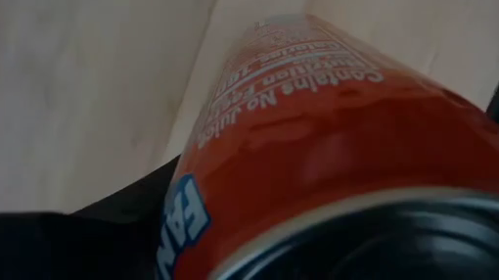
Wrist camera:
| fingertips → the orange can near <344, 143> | 0.063 meters |
